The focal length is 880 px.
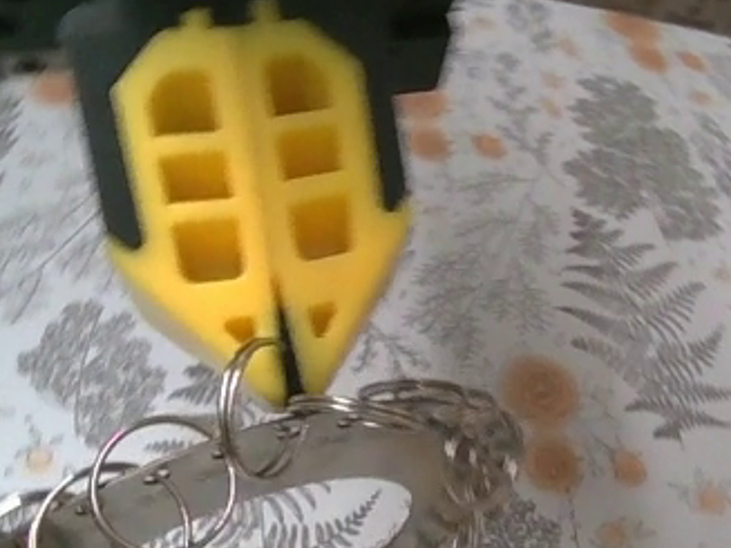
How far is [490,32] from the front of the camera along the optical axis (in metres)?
0.617

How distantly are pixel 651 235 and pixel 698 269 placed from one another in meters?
0.035

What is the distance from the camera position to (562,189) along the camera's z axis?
0.523 m

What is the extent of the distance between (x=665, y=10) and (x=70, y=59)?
717 millimetres

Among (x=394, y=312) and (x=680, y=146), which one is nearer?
(x=394, y=312)

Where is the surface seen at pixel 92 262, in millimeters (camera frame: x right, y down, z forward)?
(-125, -4, 427)

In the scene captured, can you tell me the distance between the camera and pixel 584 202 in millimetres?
520

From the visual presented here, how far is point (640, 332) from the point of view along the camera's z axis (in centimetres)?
46.0

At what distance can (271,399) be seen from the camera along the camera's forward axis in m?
0.150

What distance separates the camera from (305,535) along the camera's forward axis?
0.356 m

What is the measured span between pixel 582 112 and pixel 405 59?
0.403 metres

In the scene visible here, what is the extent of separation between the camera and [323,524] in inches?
14.20

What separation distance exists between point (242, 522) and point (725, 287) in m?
0.311

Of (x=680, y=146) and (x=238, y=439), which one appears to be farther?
(x=680, y=146)

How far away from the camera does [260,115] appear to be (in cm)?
14.9

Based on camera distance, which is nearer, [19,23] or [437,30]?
[19,23]

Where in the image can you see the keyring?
(441, 535)

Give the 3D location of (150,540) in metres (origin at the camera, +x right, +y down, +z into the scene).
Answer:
(-0.035, 0.044, 0.146)
